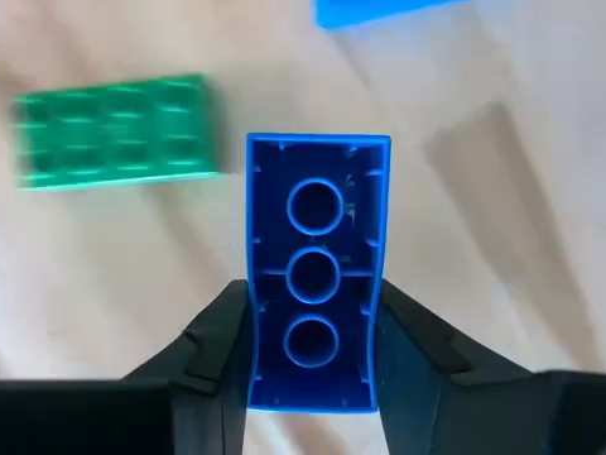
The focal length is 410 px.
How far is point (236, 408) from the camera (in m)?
0.082
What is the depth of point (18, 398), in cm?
3.5
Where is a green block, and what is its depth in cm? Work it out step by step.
Position in the image: (115, 133)
Endpoints: (23, 145), (211, 124)
Size in pixels = sqrt((211 - 23)**2 + (145 - 124)**2) = 189 px
Actual size ~ 6.2 cm
Depth = focal length * actual size / size in pixels = 410 * 6.2 / 189 = 13.4 cm
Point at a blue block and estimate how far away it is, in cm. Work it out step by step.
Position in the image: (317, 175)
Endpoints: (312, 410), (319, 135)
Size in pixels = sqrt((319 - 312)**2 + (410 - 135)**2) = 275 px
Actual size ~ 6.1 cm
Depth = focal length * actual size / size in pixels = 410 * 6.1 / 275 = 9.1 cm
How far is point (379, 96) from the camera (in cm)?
14.1
